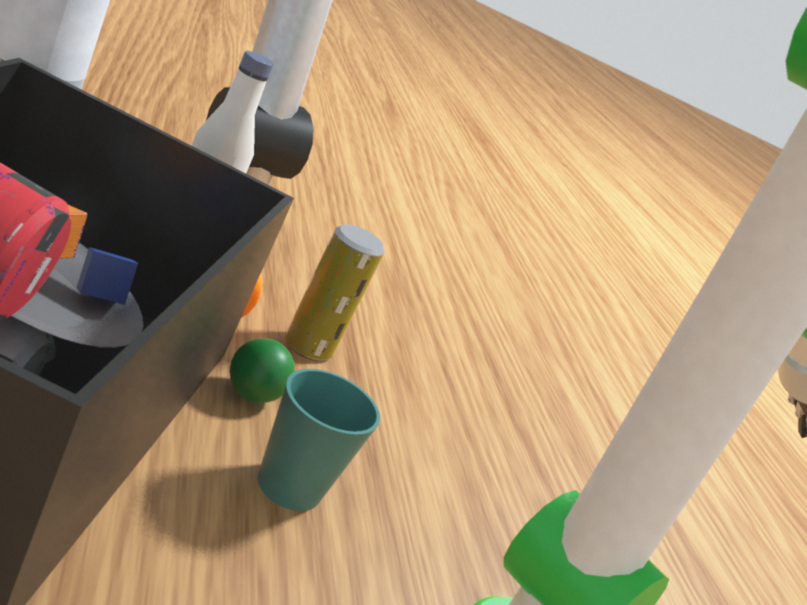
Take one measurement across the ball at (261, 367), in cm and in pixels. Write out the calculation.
True span: about 5.5 cm
Endpoints: (246, 398), (275, 340)
Span in the image = sqrt((275 - 246)^2 + (398 - 340)^2) = 65 px
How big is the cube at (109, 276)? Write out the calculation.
True span: about 3.5 cm
Endpoints: (82, 269), (131, 283)
Span in the image = sqrt((131 - 82)^2 + (283 - 269)^2) = 51 px
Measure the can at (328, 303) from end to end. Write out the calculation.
True span: about 14.0 cm
Endpoints: (302, 356), (365, 229)
Span in the image = sqrt((365 - 302)^2 + (356 - 229)^2) = 142 px
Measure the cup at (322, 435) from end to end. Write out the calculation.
True span: about 10.9 cm
Endpoints: (299, 510), (341, 376)
Span in the image = sqrt((341 - 299)^2 + (510 - 376)^2) = 140 px
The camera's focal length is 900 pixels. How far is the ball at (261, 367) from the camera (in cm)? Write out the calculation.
Depth = focal length * true span / span in the image = 900 * 5.5 / 65 = 76.2 cm
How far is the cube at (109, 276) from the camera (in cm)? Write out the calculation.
Depth = focal length * true span / span in the image = 900 * 3.5 / 51 = 61.8 cm
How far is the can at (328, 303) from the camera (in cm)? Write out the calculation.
Depth = focal length * true span / span in the image = 900 * 14.0 / 142 = 88.7 cm
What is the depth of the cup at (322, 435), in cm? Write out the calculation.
Depth = focal length * true span / span in the image = 900 * 10.9 / 140 = 70.1 cm
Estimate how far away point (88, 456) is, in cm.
48.9
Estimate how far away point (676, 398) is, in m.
0.49
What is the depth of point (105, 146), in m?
0.77
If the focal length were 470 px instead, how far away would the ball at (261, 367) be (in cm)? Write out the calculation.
Depth = focal length * true span / span in the image = 470 * 5.5 / 65 = 39.8 cm
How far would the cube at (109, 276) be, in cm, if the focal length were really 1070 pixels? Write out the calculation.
Depth = focal length * true span / span in the image = 1070 * 3.5 / 51 = 73.4 cm
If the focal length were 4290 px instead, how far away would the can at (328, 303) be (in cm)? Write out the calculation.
Depth = focal length * true span / span in the image = 4290 * 14.0 / 142 = 423.0 cm
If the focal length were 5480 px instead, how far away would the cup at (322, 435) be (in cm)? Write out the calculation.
Depth = focal length * true span / span in the image = 5480 * 10.9 / 140 = 426.7 cm
